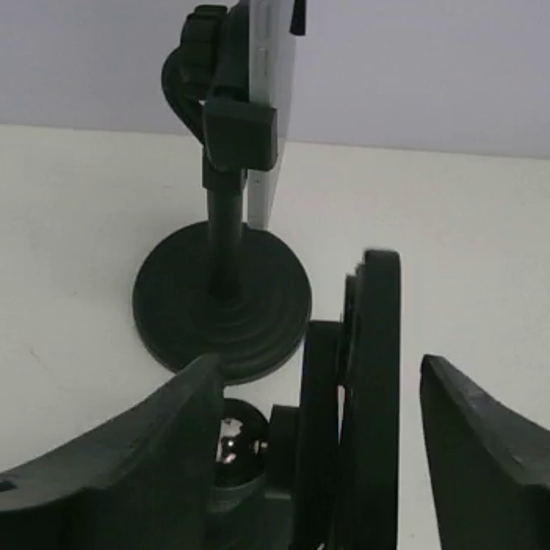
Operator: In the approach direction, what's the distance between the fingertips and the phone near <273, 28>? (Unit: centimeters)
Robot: 8.8cm
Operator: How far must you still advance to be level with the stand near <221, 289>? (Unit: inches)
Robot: 6.1in
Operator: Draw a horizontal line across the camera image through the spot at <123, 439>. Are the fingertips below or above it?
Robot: above
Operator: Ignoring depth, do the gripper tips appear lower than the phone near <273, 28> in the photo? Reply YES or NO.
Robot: YES
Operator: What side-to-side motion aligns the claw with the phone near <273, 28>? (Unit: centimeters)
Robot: 1.4cm to the left
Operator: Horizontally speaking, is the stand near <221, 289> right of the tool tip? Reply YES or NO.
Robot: NO
